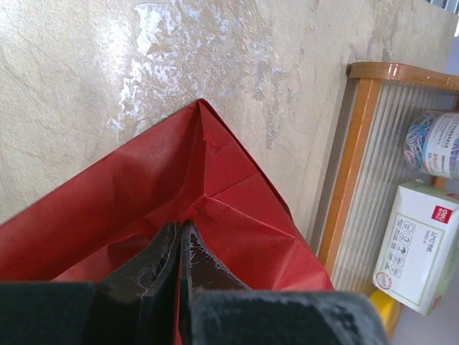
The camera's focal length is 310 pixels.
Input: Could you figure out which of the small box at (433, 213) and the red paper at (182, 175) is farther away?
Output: small box
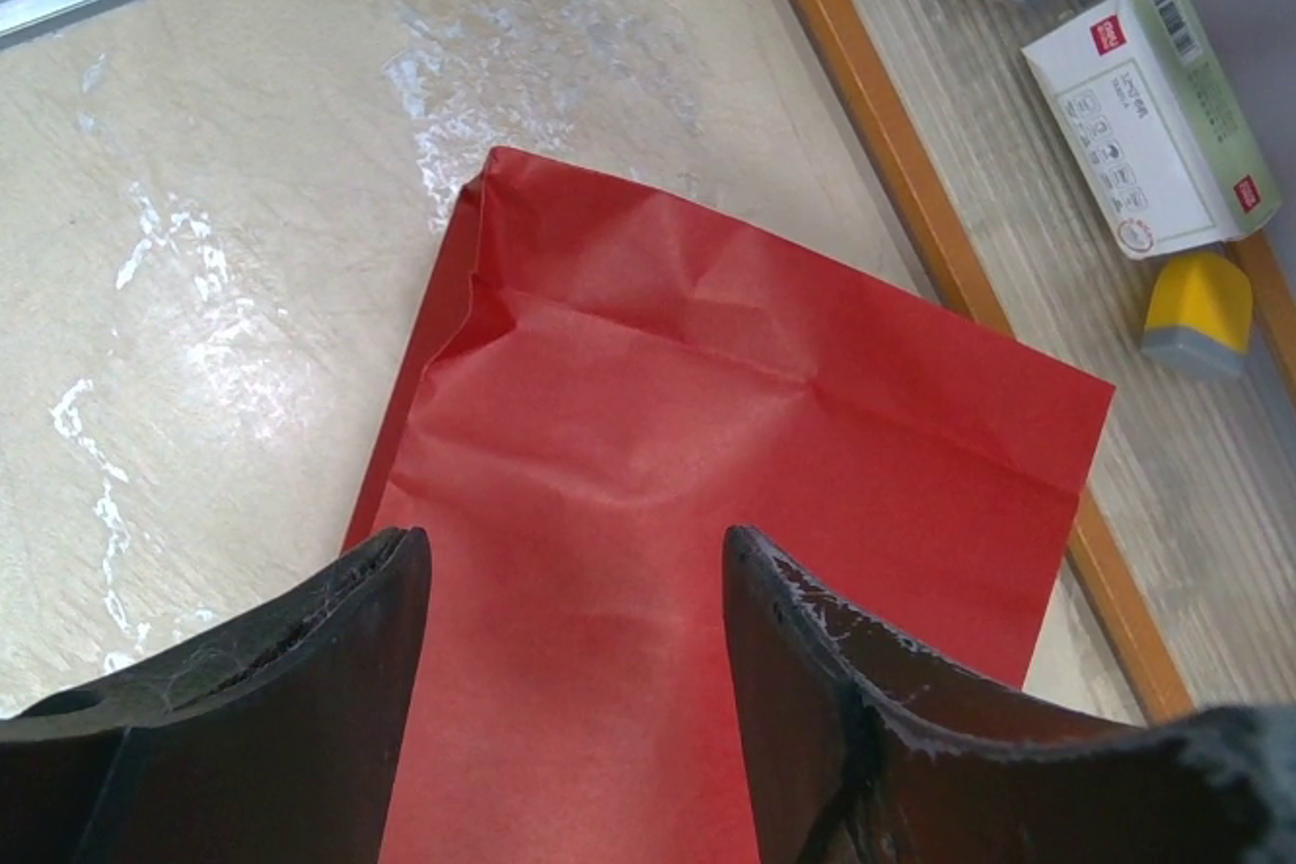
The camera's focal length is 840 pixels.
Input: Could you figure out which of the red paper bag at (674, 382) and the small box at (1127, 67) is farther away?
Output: small box
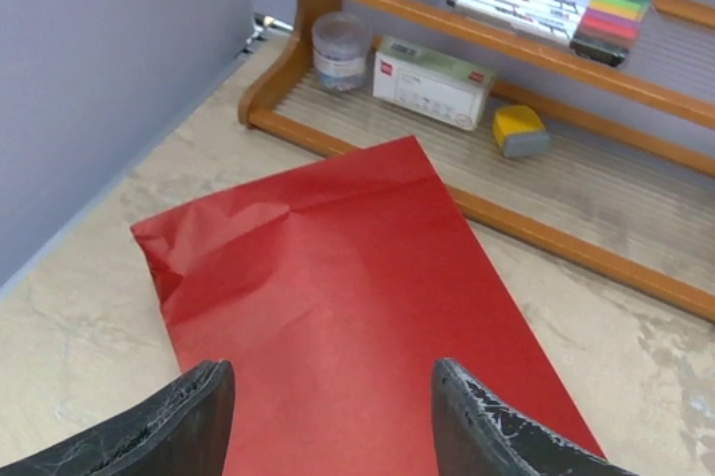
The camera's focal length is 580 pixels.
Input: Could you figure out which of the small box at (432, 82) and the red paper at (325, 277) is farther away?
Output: small box
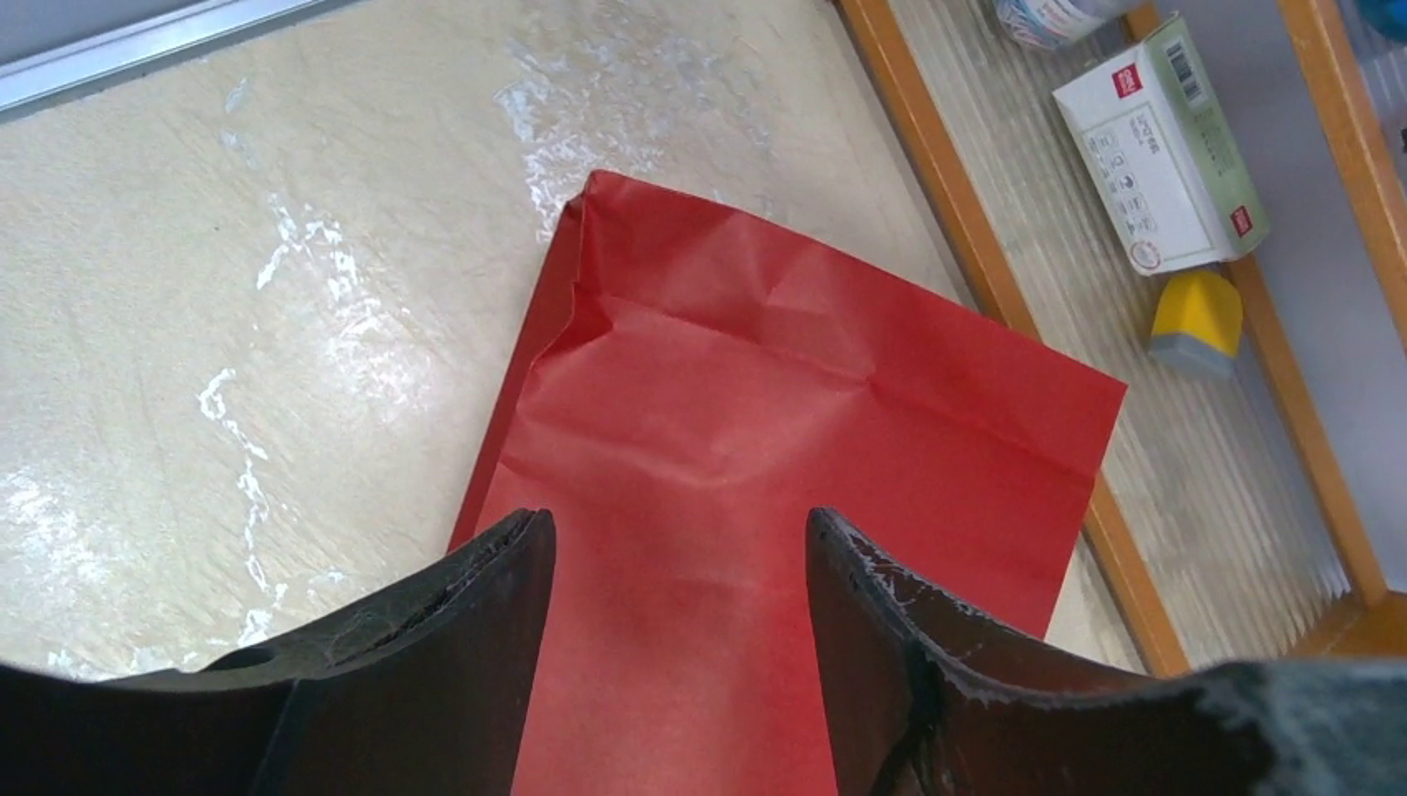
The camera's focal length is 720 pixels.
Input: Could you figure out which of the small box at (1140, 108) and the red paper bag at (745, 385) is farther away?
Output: small box
